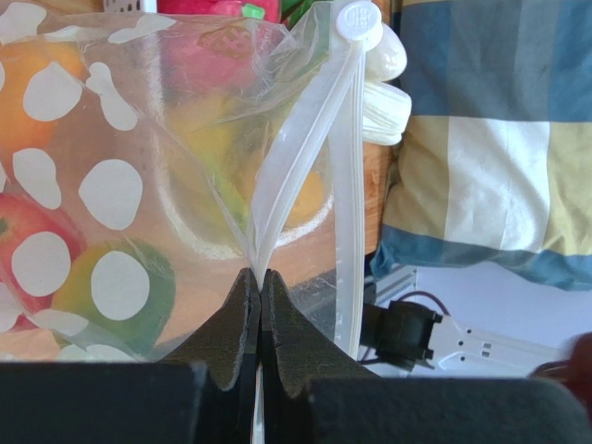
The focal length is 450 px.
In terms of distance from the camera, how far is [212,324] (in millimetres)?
94

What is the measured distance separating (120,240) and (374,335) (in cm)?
53.0

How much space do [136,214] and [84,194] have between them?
1.06 inches

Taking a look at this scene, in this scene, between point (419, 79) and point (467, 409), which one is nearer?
point (467, 409)

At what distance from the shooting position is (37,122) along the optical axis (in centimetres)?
17.5

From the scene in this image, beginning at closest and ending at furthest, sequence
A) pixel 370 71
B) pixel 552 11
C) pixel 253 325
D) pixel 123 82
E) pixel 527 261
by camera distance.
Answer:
pixel 253 325 → pixel 123 82 → pixel 370 71 → pixel 552 11 → pixel 527 261

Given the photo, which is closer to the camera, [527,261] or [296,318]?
[296,318]

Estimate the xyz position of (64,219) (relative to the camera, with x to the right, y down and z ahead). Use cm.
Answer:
(-9.2, -0.1, 17.1)

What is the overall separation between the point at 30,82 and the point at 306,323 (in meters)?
0.16

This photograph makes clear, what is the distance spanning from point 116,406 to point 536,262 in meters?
0.77

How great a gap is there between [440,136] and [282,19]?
409mm

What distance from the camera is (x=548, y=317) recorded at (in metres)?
0.79

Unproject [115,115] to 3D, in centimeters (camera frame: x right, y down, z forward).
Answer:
(-6.9, -4.1, 16.7)

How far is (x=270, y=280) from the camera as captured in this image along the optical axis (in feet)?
0.42

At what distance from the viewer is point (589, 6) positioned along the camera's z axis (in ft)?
2.00

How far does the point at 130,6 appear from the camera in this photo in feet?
0.92

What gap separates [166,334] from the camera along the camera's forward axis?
15.6cm

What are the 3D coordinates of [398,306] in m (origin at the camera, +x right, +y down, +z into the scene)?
(0.137, 0.114, 0.620)

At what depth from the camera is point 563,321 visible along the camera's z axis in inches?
30.74

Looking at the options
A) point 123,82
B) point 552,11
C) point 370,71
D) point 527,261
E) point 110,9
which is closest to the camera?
point 123,82

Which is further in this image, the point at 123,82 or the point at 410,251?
the point at 410,251

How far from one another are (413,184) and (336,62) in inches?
24.17

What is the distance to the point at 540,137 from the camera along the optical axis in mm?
645
